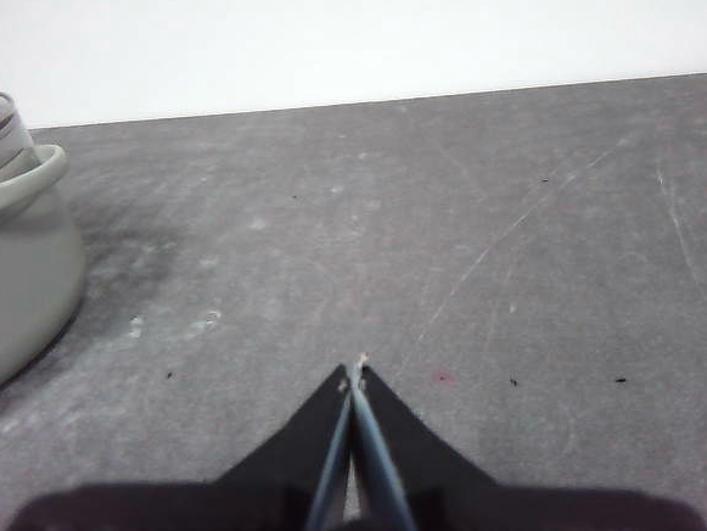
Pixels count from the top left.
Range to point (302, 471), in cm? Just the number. 8.1
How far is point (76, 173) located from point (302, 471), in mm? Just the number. 649
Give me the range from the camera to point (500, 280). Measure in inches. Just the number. 14.3
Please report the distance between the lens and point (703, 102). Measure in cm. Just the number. 59.7
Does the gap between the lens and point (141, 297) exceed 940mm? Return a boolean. false
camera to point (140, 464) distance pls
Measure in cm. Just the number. 27.0
